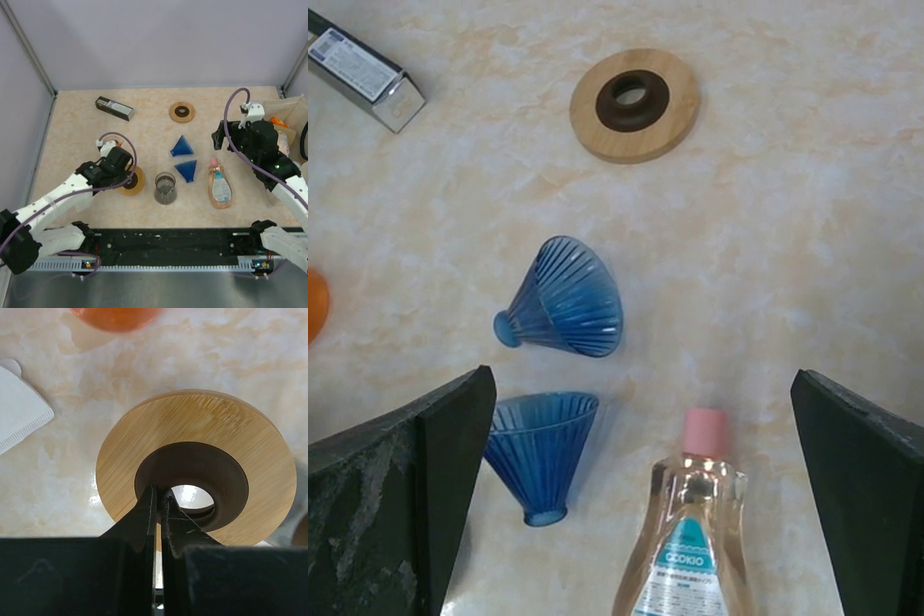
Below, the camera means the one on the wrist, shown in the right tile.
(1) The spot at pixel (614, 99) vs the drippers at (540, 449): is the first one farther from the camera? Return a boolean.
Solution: true
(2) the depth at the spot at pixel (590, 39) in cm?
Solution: about 51.3 centimeters
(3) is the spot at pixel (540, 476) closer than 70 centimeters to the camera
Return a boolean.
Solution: true
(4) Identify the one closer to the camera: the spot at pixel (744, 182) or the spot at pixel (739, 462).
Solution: the spot at pixel (739, 462)
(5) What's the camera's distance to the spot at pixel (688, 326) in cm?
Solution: about 39.4 centimeters
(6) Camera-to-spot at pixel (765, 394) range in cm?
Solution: about 36.3 centimeters
